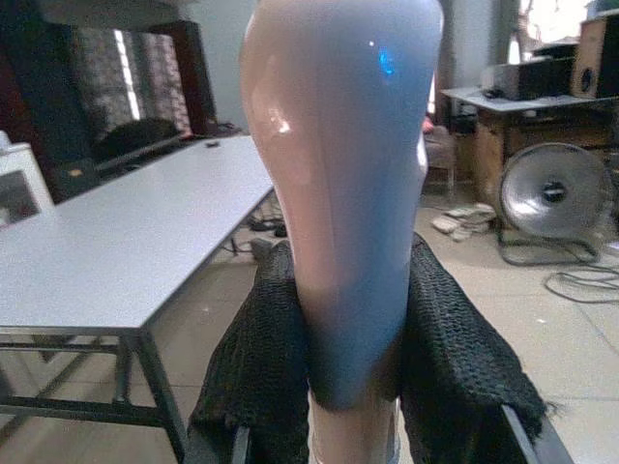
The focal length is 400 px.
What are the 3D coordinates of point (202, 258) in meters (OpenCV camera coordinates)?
(-0.196, 0.045, 0.693)

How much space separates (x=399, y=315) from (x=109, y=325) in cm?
57.6

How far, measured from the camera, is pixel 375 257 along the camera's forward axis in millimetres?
61

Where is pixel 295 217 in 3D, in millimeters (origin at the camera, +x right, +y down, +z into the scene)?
(-3, -2, 62)

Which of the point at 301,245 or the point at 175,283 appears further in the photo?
the point at 175,283

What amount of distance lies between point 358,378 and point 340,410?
1.1 centimetres

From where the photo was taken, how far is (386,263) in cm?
6.2

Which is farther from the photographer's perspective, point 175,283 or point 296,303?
point 175,283

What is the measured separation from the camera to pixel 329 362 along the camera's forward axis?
73 mm

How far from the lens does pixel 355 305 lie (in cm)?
6.4

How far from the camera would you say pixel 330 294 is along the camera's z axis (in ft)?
0.211

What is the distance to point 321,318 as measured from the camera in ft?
0.223

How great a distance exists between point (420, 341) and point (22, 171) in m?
1.532

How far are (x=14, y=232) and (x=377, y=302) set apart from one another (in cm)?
119.7

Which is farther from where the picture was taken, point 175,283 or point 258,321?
point 175,283

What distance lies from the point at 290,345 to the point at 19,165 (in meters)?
1.509

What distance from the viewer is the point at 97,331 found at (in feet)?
1.805

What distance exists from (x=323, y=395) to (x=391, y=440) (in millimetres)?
35

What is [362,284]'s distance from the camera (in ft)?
0.204

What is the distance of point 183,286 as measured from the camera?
2.069 ft

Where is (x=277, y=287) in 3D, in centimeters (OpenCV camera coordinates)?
(-0.7, 1.0, 7.4)
